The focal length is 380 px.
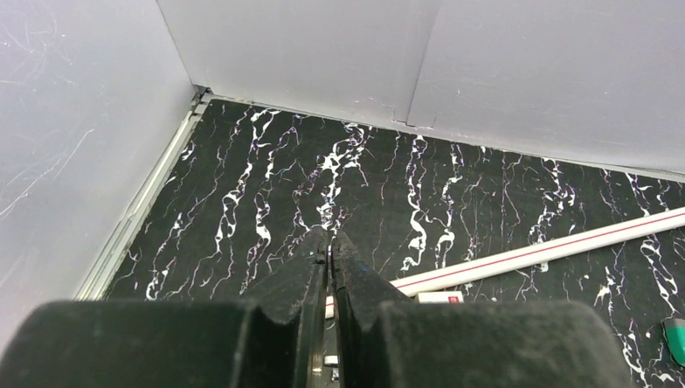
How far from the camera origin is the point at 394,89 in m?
0.589

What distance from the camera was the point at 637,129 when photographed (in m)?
0.559

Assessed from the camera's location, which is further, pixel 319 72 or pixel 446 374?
pixel 319 72

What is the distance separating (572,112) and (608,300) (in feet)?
0.870

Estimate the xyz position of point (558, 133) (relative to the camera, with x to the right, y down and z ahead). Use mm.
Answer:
(336, -94, 590)

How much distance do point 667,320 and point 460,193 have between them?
0.964 feet

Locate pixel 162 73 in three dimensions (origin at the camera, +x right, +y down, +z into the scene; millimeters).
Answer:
(-294, -196, 603)

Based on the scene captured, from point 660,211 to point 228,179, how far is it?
65.4 cm

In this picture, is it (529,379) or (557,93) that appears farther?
(557,93)

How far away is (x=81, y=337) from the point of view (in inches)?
1.22

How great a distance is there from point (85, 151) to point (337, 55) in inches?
14.57

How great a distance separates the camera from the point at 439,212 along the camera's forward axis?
22.01 inches

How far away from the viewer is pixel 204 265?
507 millimetres

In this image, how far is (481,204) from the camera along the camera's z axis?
568mm

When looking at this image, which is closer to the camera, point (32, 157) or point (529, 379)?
point (529, 379)

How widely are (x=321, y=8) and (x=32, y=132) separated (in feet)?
1.227

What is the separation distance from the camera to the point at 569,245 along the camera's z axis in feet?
1.671

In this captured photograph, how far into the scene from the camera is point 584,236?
20.29 inches

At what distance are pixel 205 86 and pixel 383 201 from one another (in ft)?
1.294

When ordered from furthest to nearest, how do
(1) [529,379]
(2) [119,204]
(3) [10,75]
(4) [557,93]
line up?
1. (2) [119,204]
2. (4) [557,93]
3. (3) [10,75]
4. (1) [529,379]

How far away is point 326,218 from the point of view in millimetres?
548

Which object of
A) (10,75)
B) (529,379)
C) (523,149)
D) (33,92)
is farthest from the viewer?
(523,149)

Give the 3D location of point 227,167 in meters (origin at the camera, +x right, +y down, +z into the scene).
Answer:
(-0.181, -0.042, 0.591)
